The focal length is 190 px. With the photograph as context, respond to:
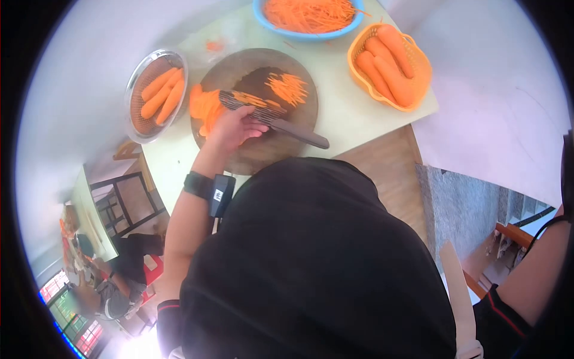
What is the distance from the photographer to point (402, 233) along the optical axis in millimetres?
175

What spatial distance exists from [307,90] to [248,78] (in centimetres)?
97.7

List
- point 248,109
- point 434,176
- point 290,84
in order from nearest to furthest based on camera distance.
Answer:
1. point 248,109
2. point 290,84
3. point 434,176

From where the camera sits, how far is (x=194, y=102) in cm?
39.8

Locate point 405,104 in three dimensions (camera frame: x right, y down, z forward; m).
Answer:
(0.284, -0.187, 0.396)

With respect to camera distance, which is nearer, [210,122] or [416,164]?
[210,122]

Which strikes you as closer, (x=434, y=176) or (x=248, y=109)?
(x=248, y=109)

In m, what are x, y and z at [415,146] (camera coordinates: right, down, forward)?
(0.903, -0.226, 1.178)

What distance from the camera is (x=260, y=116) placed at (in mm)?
354

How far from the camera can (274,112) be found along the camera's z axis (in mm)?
382

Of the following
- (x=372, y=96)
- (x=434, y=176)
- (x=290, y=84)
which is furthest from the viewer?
(x=434, y=176)

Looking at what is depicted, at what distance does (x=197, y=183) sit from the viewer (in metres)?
0.271

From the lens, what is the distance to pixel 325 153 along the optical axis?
47.8 cm

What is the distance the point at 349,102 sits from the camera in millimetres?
431

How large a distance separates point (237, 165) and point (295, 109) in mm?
200

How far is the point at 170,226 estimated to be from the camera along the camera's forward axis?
9.58 inches

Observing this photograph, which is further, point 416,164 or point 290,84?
point 416,164

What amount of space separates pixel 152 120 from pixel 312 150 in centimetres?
53.2

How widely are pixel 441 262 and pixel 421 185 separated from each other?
0.881 metres

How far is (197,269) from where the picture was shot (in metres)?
0.143

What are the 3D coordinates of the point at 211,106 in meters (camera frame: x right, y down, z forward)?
(-0.205, -0.166, 0.384)

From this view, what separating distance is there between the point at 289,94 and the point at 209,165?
25.4 centimetres

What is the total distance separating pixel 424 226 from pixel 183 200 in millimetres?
1719
